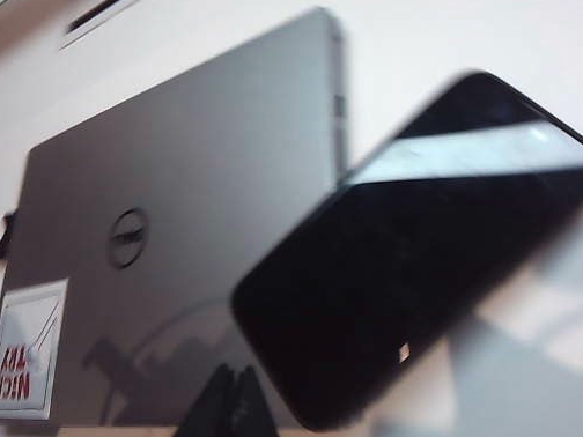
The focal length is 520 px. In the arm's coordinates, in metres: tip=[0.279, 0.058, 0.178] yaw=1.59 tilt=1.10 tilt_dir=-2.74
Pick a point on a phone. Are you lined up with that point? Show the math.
Phone: pixel (419, 244)
Going straight down, the gripper lands at: (495, 412)
Gap right in the image ≈ -0.015 m
Gap up in the image ≈ 0.063 m
Image right, in the arm's axes = (cos(yaw), sin(yaw)) = (cos(1.59), sin(1.59)) = (-0.019, 1.000)
Image up, in the arm's axes = (-sin(yaw), cos(yaw)) = (-1.000, -0.019)
Move = gap right * image right + gap up * image up = -0.015 * (-0.019, 1.000) + 0.063 * (-1.000, -0.019) = (-0.063, -0.016) m
New position = tip + move = (0.279, 0.058) + (-0.063, -0.016) = (0.216, 0.042) m
Distance to move = sqrt((-0.063)^2 + (-0.016)^2) = 0.065 m
Lined up (within 0.02 m)? 0.065 >= 0.02, so no
